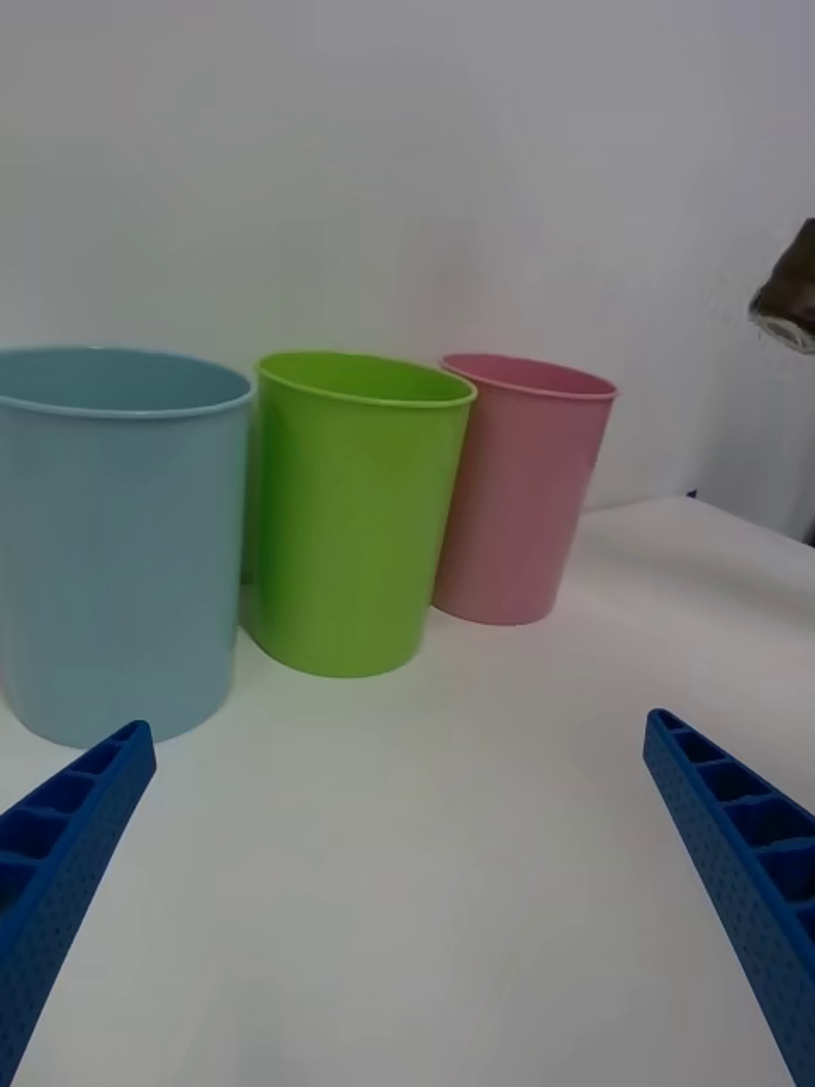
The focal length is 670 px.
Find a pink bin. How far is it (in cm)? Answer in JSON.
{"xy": [518, 484], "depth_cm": 56.1}
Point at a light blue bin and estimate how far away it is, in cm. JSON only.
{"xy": [119, 535], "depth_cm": 35.8}
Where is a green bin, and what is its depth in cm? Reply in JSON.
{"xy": [357, 512], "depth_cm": 45.9}
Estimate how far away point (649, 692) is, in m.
0.54
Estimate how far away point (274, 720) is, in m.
0.46
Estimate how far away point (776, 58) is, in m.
0.80
